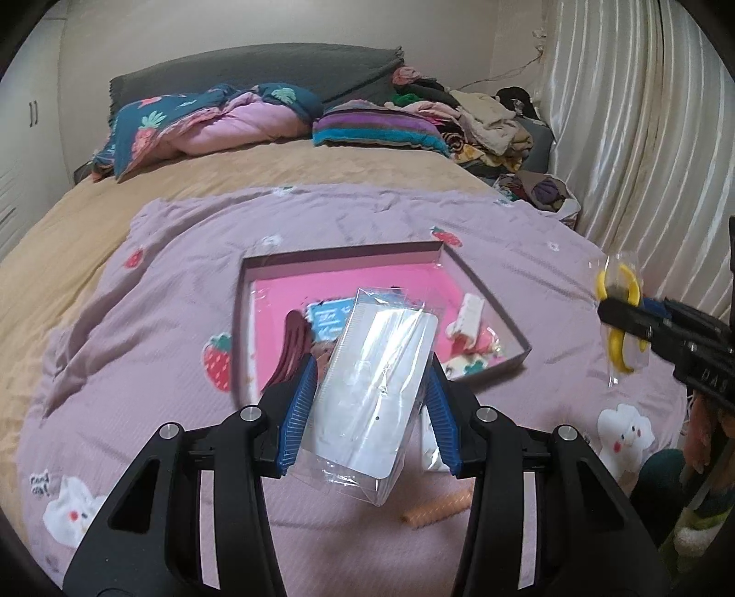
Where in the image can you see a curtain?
(643,138)

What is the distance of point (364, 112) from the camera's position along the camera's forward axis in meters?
1.05

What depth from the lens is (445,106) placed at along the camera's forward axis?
1.41 m

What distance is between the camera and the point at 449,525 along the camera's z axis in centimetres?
16.4

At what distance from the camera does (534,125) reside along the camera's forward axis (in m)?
1.48

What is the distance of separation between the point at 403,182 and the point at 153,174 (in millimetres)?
939

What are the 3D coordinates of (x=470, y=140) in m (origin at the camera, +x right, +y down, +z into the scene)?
(0.652, -0.959, 1.510)

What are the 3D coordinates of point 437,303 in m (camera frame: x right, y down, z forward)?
(0.094, 0.014, 0.371)

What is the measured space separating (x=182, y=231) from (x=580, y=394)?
0.67m

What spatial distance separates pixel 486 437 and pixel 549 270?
505 millimetres

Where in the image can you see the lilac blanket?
(138, 322)

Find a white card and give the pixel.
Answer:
(377, 391)

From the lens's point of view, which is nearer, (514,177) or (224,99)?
(224,99)

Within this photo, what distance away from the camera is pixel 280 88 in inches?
38.21

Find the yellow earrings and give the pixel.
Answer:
(617, 351)

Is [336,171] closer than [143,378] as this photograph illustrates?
No

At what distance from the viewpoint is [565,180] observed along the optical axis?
1.46 m

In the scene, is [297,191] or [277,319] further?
[297,191]

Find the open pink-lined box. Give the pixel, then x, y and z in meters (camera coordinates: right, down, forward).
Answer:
[340, 264], at (-0.037, -0.040, 0.399)

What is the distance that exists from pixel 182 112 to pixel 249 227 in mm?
877

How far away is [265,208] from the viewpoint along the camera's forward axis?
1.702 feet

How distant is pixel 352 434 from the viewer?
9.6cm
